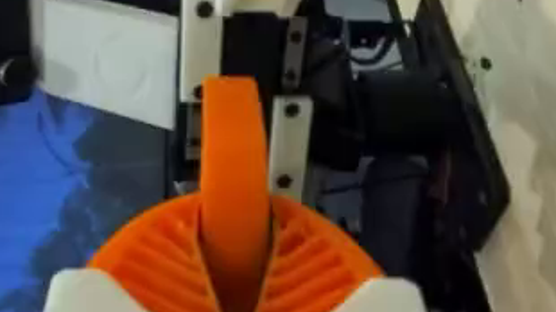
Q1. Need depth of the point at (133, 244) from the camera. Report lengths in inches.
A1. 6.5 in

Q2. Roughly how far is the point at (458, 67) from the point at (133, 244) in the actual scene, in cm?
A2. 35.3 cm

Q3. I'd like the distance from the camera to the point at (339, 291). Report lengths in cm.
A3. 16.0 cm

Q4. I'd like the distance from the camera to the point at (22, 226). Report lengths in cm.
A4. 250.7 cm

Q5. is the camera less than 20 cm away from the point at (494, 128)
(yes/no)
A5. no

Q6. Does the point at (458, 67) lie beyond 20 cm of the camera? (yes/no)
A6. yes

